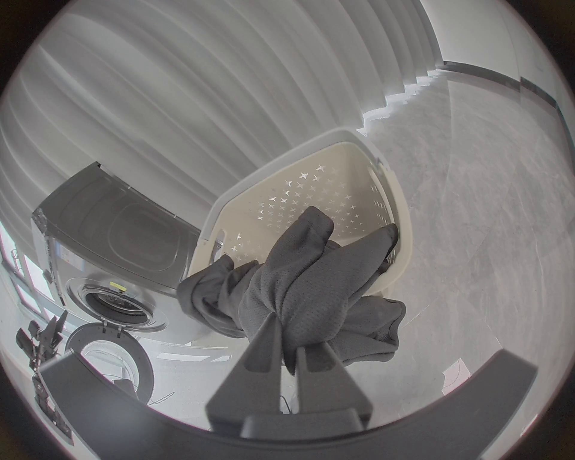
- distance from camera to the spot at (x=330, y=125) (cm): 68.3
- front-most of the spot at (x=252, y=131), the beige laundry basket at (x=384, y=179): beige laundry basket at (x=384, y=179)
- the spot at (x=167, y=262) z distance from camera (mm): 466
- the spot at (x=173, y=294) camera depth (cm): 41.2
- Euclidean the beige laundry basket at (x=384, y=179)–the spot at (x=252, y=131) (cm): 66.6
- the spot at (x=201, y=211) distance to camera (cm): 73.5
